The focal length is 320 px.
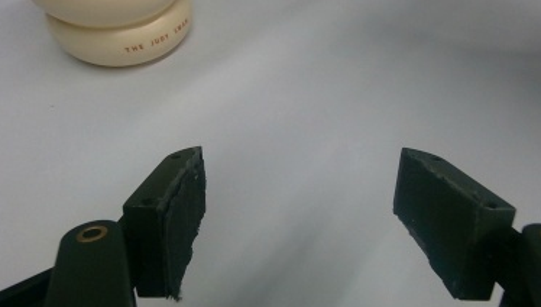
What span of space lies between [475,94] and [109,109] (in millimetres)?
277

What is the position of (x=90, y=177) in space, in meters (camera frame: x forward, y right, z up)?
(0.187, -0.107, -0.014)

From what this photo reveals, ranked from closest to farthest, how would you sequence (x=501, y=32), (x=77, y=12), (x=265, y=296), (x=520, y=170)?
(x=265, y=296) → (x=77, y=12) → (x=520, y=170) → (x=501, y=32)

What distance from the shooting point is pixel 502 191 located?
0.661ft

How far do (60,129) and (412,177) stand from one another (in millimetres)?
212

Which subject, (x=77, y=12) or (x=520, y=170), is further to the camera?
(x=520, y=170)

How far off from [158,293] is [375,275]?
0.428 feet

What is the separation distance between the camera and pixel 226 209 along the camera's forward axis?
0.598ft

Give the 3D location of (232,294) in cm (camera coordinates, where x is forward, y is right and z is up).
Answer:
(15.8, -1.9, -7.1)

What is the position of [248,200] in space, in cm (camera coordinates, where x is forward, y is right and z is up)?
(18.6, -1.3, -2.8)

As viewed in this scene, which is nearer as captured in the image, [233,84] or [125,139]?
[125,139]

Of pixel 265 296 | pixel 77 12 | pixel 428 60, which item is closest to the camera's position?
pixel 265 296

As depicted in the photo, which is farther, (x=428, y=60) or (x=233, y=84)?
(x=428, y=60)

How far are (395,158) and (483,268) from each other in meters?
0.15

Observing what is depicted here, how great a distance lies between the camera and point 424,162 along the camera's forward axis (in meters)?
0.09

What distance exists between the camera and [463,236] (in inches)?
2.80

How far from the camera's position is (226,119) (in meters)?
0.22

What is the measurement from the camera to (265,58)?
0.25 meters

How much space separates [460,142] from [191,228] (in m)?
0.21

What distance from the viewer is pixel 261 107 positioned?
8.86 inches

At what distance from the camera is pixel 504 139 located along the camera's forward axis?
8.86 inches

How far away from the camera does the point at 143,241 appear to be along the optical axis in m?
0.07

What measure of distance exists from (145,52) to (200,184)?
163mm
